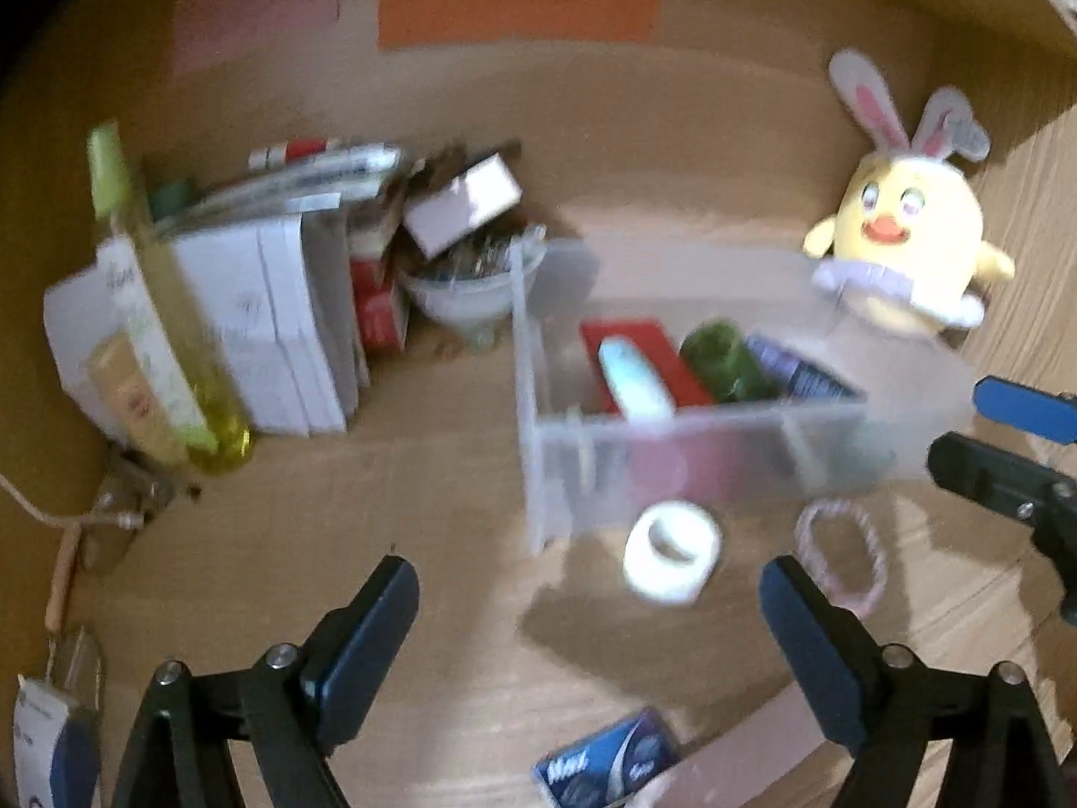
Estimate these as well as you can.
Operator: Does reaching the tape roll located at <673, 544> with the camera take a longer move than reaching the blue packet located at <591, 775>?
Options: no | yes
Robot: yes
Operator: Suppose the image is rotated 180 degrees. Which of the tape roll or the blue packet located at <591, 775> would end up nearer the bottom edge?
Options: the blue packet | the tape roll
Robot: the tape roll
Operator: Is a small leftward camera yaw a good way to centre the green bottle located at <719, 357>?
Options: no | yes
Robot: no
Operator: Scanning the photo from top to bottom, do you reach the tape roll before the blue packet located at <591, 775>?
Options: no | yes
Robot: yes
